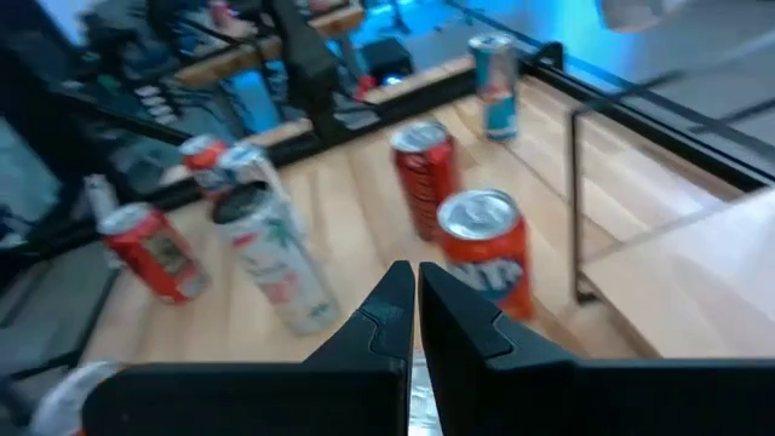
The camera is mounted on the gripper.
The Euclidean distance from the gripper fingertips to the silver canned beverage seen at (248, 216) is 23.0 cm.
Only counting the approach direction, the red cola can seen at (424, 141) is forward of the fingertip plane by 28.1 cm.
